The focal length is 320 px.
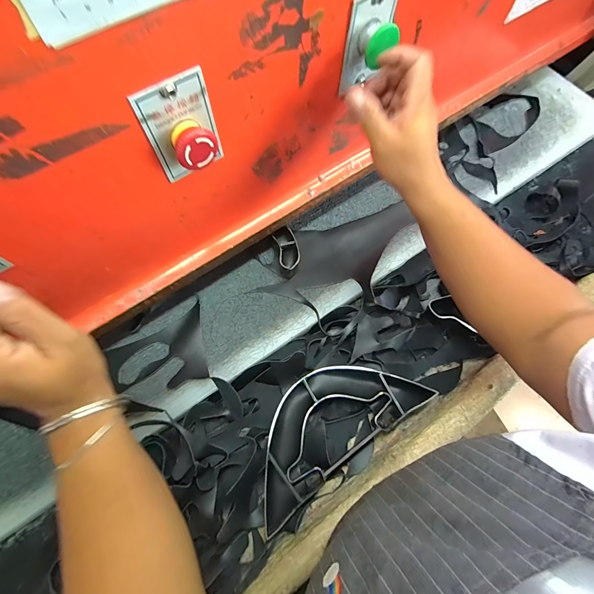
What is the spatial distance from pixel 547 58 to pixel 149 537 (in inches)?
35.77

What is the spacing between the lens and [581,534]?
0.172m

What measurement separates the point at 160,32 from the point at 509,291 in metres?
0.362

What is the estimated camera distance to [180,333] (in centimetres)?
46.3

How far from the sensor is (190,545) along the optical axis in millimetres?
280

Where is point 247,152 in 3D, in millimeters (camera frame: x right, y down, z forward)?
(-54, -159, 356)

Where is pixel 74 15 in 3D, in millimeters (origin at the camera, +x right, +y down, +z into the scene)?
(-126, -159, 183)

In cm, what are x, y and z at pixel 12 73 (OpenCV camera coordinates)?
(-16.4, -12.9, 18.7)

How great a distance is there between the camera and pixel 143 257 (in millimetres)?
384

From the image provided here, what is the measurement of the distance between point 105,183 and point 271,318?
0.264 metres

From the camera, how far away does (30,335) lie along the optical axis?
221mm

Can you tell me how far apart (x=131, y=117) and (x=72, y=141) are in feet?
0.149

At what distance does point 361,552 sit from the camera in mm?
227

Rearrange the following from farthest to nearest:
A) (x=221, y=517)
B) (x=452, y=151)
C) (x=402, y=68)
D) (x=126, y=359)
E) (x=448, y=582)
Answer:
1. (x=452, y=151)
2. (x=126, y=359)
3. (x=221, y=517)
4. (x=402, y=68)
5. (x=448, y=582)

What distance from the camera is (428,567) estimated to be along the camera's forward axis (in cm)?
18.6

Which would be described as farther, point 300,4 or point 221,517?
point 221,517

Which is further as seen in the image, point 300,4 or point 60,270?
point 60,270

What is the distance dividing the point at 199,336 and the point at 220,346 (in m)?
0.034

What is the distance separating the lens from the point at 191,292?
1.583 ft

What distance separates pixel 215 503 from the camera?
1.305ft

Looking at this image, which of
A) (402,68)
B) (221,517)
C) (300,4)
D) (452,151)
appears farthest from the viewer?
(452,151)

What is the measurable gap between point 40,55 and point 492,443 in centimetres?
40.3

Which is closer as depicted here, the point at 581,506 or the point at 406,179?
the point at 581,506
